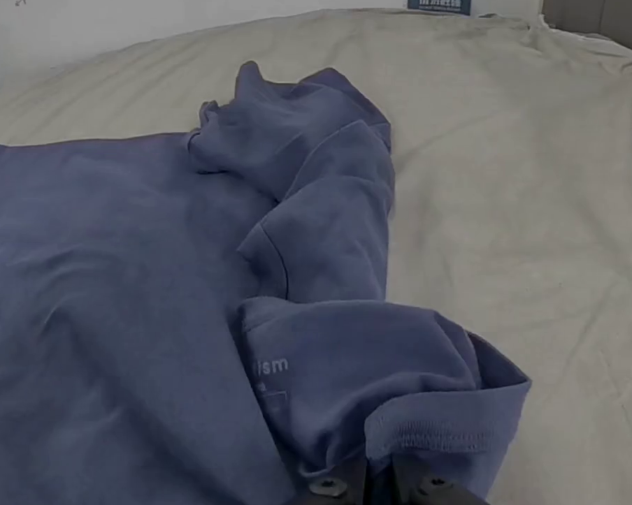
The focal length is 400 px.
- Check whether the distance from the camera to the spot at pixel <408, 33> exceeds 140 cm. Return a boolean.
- False
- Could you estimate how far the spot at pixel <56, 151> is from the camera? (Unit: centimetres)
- 36.4 cm
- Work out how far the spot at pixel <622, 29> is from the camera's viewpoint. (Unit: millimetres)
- 493 mm
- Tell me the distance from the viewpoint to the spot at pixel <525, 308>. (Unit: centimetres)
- 17.5 cm
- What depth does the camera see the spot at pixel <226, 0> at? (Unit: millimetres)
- 960 mm
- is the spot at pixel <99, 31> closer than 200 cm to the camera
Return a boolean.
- True
